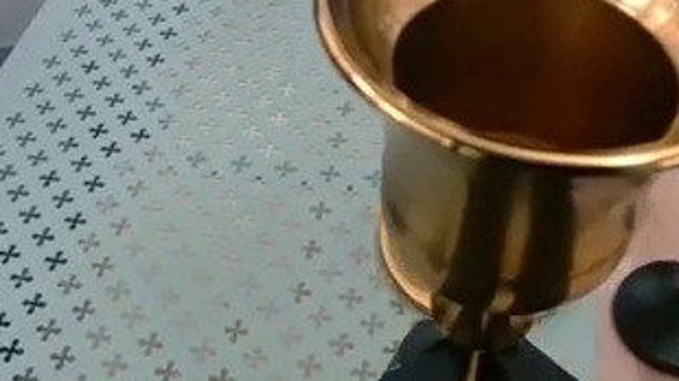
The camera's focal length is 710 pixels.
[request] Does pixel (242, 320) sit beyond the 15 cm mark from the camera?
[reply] Yes.
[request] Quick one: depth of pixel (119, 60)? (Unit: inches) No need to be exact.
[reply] 11 in.
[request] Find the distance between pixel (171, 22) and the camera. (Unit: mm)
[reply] 304 mm.
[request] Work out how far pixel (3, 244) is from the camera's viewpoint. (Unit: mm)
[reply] 237 mm.
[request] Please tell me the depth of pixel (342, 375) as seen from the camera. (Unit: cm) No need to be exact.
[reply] 20 cm.
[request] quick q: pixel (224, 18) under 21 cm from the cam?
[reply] No.
